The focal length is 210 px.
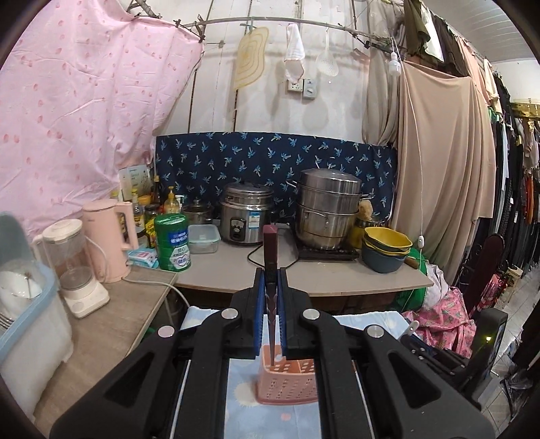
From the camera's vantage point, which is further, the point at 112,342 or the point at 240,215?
the point at 240,215

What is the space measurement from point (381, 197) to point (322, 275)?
25.18 inches

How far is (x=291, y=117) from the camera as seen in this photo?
1.134 m

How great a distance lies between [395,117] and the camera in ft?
3.186

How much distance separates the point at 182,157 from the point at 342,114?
1013 mm

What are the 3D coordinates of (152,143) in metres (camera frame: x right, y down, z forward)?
(-0.686, -0.438, 1.010)

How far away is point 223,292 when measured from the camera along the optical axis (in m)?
0.672

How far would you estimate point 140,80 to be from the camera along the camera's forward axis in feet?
2.212

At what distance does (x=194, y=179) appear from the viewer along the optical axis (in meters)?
1.137

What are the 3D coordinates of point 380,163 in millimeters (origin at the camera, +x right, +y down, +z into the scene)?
(643, -325, 1068)

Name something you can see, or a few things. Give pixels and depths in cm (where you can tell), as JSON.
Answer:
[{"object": "knife", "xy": [270, 250]}, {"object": "pink basket", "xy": [287, 385], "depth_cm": 26.0}, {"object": "blue patterned cloth", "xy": [243, 405]}]

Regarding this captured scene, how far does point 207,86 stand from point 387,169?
1195 mm

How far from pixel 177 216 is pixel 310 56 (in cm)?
122.2

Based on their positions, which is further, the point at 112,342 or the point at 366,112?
the point at 366,112

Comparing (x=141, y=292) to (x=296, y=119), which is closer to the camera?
(x=141, y=292)

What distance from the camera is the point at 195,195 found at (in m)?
1.168

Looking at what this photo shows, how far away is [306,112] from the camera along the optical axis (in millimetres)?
1129

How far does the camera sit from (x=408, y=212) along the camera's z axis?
3.422 ft
